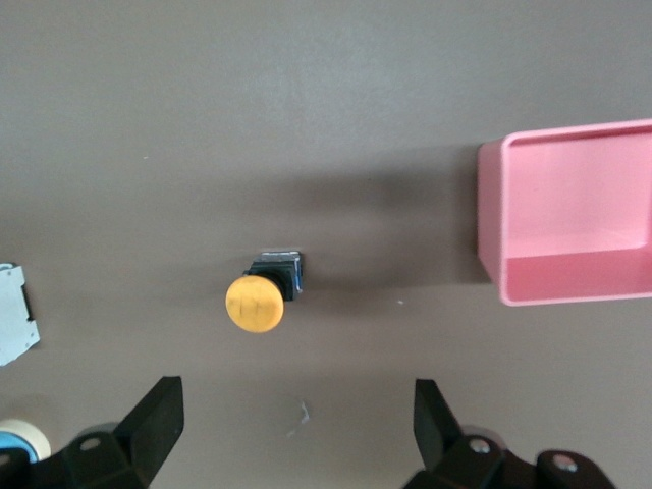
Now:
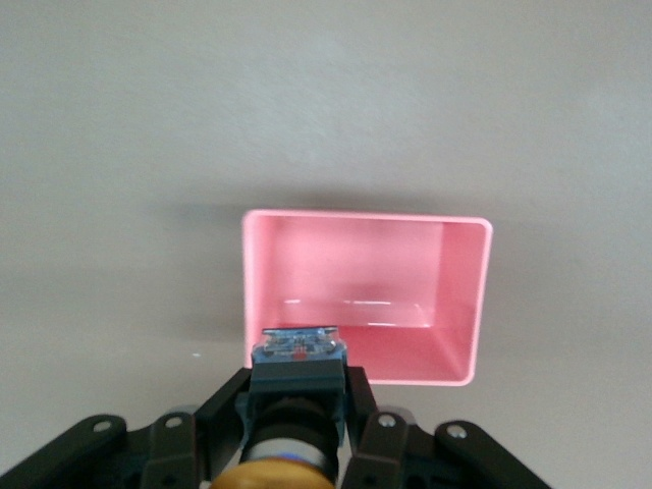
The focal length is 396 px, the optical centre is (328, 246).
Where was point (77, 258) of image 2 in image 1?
[283, 219]
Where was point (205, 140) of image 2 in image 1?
[406, 81]
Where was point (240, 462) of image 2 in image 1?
on the gripper
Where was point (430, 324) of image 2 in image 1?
[642, 243]
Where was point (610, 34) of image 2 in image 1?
out of view
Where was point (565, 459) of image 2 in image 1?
out of view
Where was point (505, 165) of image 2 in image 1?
out of view
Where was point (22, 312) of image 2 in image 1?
[233, 278]
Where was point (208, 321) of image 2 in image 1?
[413, 266]
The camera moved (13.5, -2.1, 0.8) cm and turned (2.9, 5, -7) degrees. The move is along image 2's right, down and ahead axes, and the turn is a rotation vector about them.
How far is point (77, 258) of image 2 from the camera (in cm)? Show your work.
In image 1: (283, 219)
Lens distortion: small
Corrected for the turn = (283, 219) rotated by (-2.9, -5, 7) degrees = (250, 231)
Shift in x = 250 - 77 = 173 px
Pixels from centre = 250 - 328 = -78 px
Depth = (focal length * move right - pixels from centre * move ahead) / shift = (396 * 13.5 - (-78) * 0.8) / 173 = (5346 - (-62.4)) / 173 = 5408.4 / 173 = 31.3 cm
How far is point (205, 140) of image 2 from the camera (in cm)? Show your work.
In image 1: (406, 81)
Lens distortion: small
Corrected for the turn = (406, 81) rotated by (-2.9, -5, 7) degrees = (387, 115)
Shift in x = 387 - 205 = 182 px
Pixels from centre = 387 - 328 = 59 px
Depth = (focal length * move right - pixels from centre * move ahead) / shift = (396 * 13.5 - 59 * 0.8) / 182 = (5346 - 47.2) / 182 = 5298.8 / 182 = 29.1 cm
